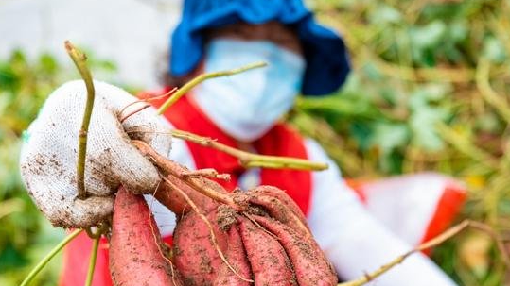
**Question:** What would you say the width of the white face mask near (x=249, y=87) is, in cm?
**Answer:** 15.3 cm

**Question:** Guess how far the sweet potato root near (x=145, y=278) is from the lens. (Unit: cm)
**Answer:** 84.1 cm

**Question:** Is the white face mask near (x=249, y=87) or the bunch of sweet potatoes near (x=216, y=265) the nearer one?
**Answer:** the bunch of sweet potatoes

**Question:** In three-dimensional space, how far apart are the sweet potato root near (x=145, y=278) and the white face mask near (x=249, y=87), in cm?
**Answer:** 41.4 cm

